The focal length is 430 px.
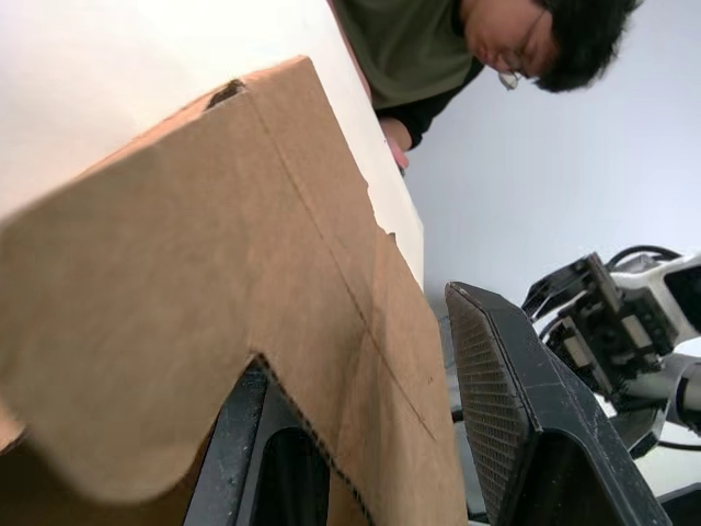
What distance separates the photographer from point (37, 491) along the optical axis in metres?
0.074

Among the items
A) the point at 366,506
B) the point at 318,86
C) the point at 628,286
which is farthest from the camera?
the point at 628,286

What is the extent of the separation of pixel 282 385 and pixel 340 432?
1.6 centimetres

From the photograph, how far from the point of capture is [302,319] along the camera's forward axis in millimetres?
74

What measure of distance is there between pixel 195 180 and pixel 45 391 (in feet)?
0.099

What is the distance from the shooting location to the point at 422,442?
0.342ft

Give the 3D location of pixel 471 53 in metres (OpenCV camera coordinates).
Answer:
(0.253, -0.427, 0.892)

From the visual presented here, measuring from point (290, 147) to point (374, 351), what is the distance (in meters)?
0.050

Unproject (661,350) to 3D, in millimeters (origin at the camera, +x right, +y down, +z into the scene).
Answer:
(139, 41, 189)

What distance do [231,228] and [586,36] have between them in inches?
35.22

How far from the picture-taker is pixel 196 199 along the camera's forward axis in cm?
5.7

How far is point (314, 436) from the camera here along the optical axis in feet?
0.220

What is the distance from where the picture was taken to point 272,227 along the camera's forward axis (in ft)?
0.232

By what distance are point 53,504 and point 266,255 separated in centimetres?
5.7

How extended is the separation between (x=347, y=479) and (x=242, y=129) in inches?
2.38

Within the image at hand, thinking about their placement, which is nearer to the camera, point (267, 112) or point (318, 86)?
point (267, 112)

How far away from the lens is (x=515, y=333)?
0.071m

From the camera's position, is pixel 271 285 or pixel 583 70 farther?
pixel 583 70

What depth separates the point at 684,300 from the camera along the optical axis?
0.634 ft

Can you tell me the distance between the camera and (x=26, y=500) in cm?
7.5

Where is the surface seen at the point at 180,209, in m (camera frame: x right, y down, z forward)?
(-0.022, -0.006, 0.055)

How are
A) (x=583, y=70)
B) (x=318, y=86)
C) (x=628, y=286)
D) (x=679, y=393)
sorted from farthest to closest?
1. (x=583, y=70)
2. (x=679, y=393)
3. (x=628, y=286)
4. (x=318, y=86)

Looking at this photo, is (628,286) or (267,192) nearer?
(267,192)
